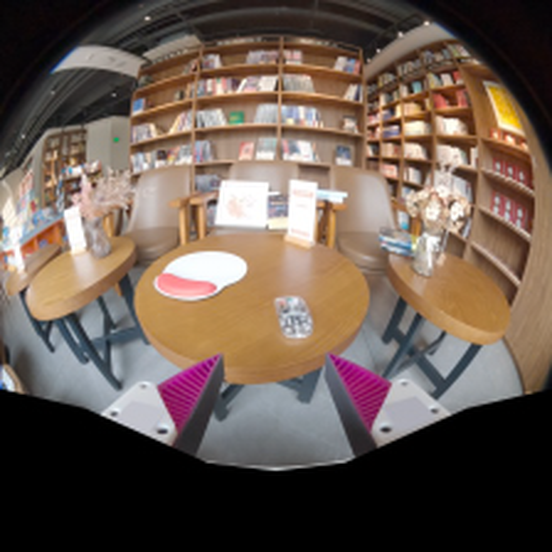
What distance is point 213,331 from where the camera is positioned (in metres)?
0.370

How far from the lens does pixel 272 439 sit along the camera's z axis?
0.604 m

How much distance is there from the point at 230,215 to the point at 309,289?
0.880 metres

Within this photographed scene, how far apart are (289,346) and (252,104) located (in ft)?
8.305

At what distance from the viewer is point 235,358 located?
0.321 meters

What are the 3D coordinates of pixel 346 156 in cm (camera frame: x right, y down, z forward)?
(75.2, -127.5, 197.8)

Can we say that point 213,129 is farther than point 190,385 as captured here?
Yes

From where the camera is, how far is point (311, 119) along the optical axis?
1.710m

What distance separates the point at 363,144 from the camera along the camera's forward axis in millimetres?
1807

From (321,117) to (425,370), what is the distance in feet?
8.222

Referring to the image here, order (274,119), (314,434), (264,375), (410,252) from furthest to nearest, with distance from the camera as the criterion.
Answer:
(274,119), (410,252), (314,434), (264,375)

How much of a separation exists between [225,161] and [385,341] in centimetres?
214.9

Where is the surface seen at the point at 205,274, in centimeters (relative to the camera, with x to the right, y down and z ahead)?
(-18.1, -0.1, 53.7)

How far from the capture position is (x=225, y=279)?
1.709ft

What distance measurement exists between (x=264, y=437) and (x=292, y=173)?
139.9 cm

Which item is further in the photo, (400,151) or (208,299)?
(400,151)

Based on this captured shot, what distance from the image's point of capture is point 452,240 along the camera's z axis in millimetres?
2063

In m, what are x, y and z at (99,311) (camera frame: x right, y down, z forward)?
(-1.203, 0.249, 1.075)

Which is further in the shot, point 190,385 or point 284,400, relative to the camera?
point 284,400

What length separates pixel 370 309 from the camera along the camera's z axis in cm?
131.8

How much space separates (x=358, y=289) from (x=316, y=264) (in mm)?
153

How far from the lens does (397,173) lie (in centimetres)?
283.7

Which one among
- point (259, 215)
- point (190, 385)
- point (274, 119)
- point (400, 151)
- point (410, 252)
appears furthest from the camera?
point (400, 151)
